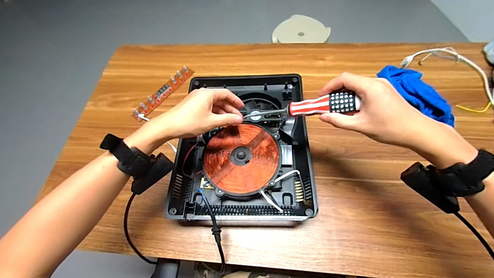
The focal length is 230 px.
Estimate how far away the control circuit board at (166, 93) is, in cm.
62.3
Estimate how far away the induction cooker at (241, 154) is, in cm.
50.3
